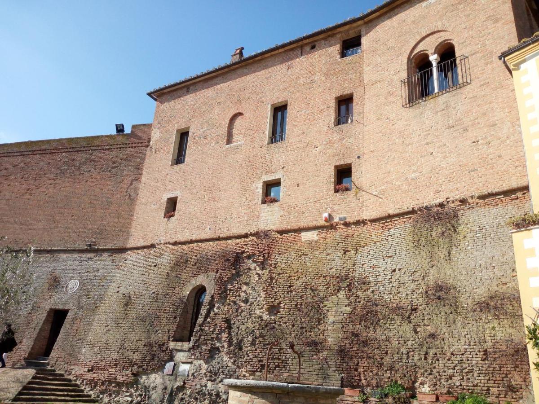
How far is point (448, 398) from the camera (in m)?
8.266
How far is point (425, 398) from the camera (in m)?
8.492
